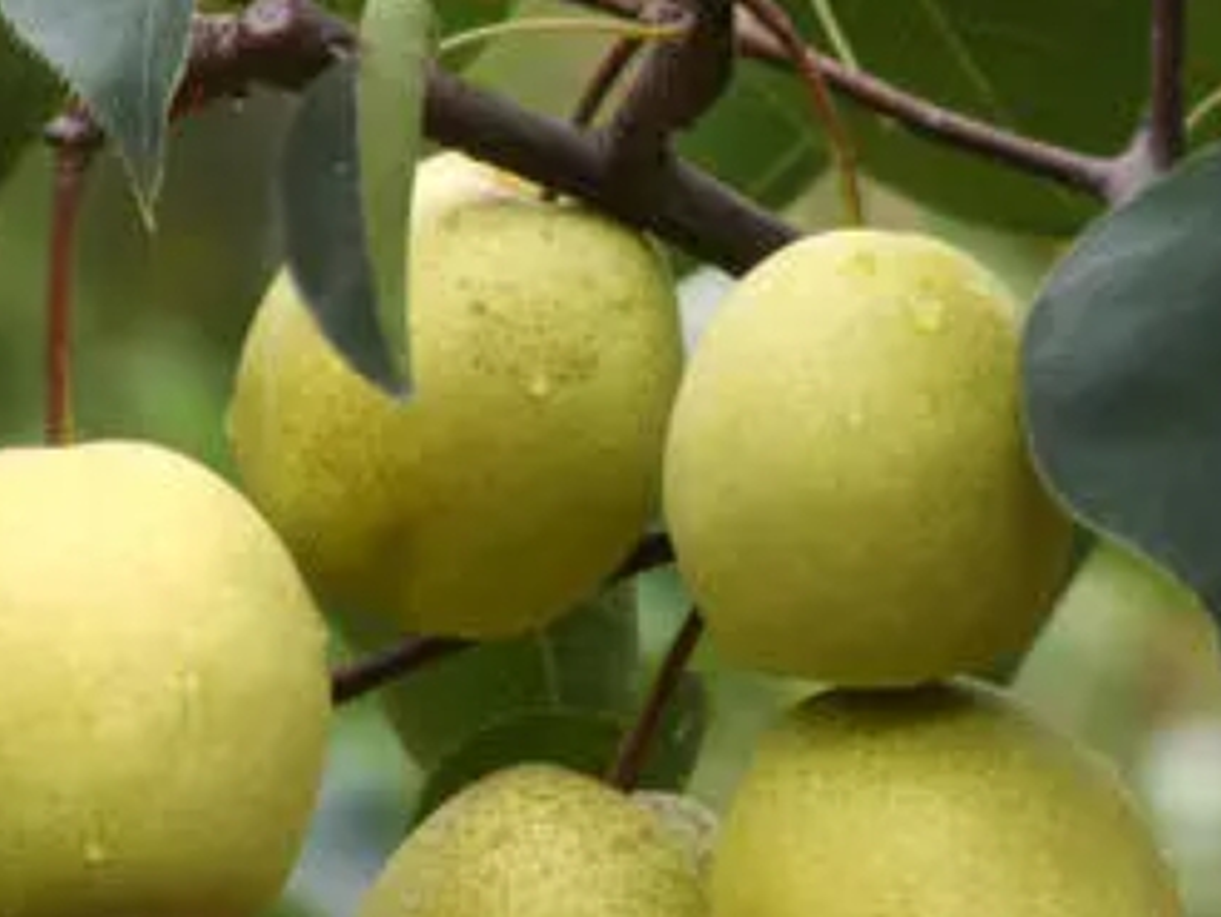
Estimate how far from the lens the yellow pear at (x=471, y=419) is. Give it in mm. Roughly 1206 mm from the viewpoint.
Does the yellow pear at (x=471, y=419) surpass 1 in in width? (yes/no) yes
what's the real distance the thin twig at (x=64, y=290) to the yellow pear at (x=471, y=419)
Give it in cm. Around 6.7 cm.
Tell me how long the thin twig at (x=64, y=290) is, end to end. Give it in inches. That's around 1.8 in.
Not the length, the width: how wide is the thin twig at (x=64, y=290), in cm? Looks like 0.4 cm.
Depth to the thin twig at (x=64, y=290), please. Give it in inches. 46.7 in or so.
